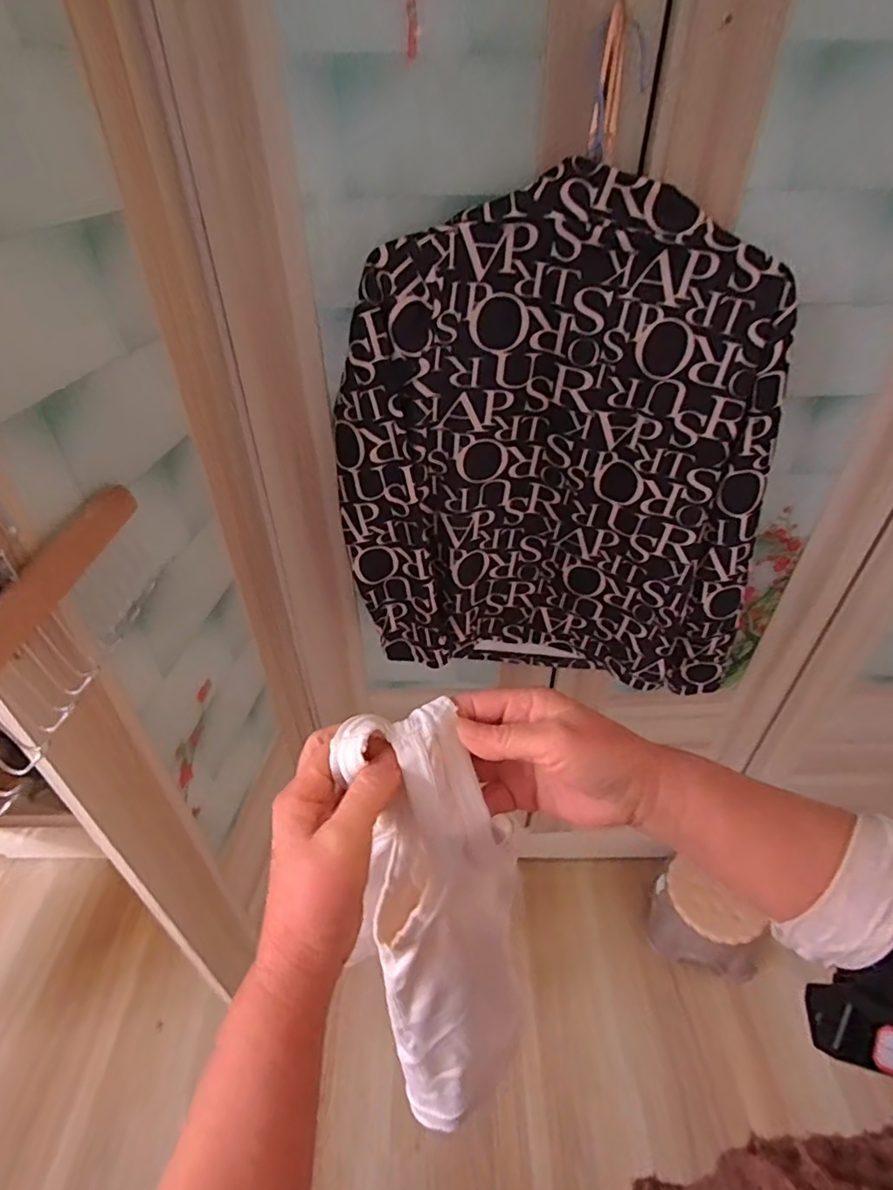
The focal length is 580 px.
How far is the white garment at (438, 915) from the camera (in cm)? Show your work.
Edges: (413, 711), (455, 1128)
Physical size ≈ 27.3 cm
Size in pixels = sqrt((455 - 413)^2 + (1128 - 711)^2) = 419 px
Distance = focal length * physical size / size in pixels = 580 * 27.3 / 419 = 37.8 cm
